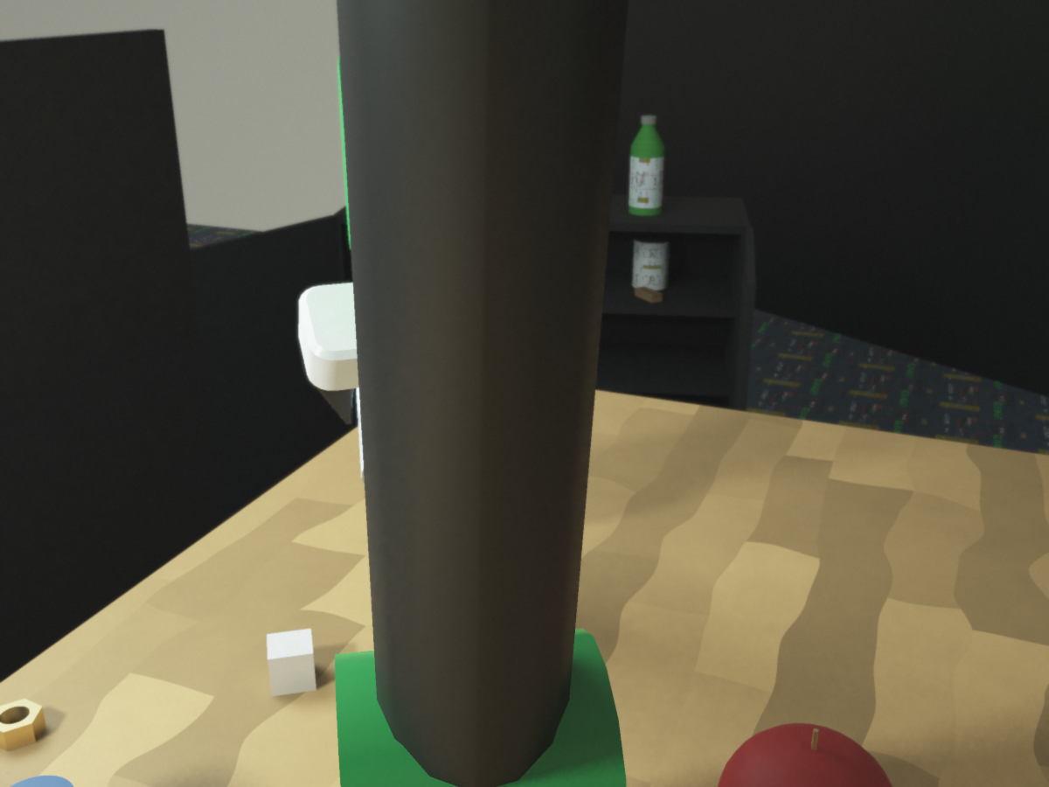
I want to know how far the cube @ column 291, row 662 is from the camera.
The camera is 25.4 inches from the cube @ column 291, row 662.
camera to the nut @ column 20, row 724 longer than camera to the surface at column 401, row 327?
yes
Estimate depth: the surface at column 975, row 502.
I'd estimate 34.9 inches.
For the surface at column 972, row 45 and the surface at column 334, row 612, whose distance to the camera is larger?
My answer is the surface at column 972, row 45.
Of the two, the surface at column 578, row 567 and the surface at column 603, row 357, which is closest to the camera?
The surface at column 578, row 567, I think.
